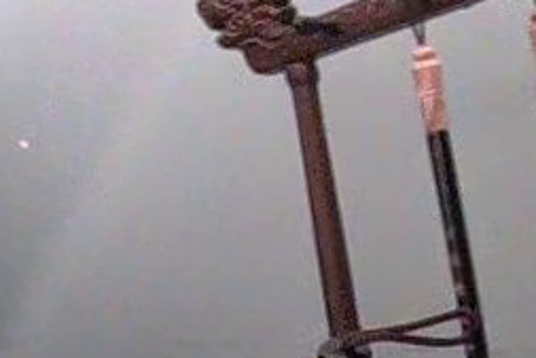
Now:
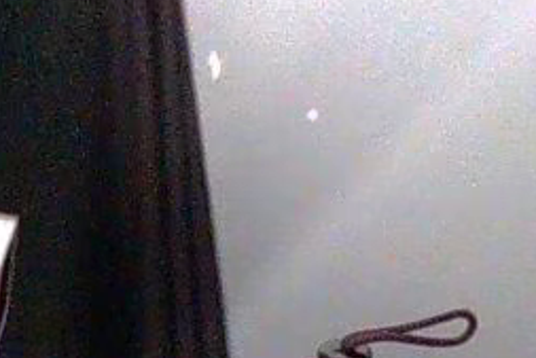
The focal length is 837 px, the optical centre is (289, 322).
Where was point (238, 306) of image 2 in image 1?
out of view
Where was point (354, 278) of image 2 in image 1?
[97, 305]
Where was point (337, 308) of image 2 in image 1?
[88, 337]
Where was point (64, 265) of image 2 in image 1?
out of view
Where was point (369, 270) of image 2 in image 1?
[108, 294]
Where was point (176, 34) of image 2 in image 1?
out of view
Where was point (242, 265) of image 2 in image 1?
out of view
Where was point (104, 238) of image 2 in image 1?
out of view
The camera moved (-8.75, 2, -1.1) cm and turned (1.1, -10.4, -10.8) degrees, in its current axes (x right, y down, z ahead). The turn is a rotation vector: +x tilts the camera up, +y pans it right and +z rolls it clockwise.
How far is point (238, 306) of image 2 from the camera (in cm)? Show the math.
Match in image 1: out of view, so can't triangulate
Estimated depth ≈ 93.0 cm
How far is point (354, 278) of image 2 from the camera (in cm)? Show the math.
Match in image 1: (97, 305)
Lens distortion: small
Corrected for the turn = (97, 305) rotated by (-1.1, 10.4, 10.8) degrees = (256, 301)
Parallax in x = 256 - 354 = -98 px
Pixels from centre = 256 - 289 = -33 px
Depth = (focal length · move right - pixels from centre · move ahead) / parallax = (837 · (-8.75) - (-33) · (-1.1)) / (-98) = (-7323.75 - 36.3) / (-98) = -7360.05 / (-98) = 75.1 cm
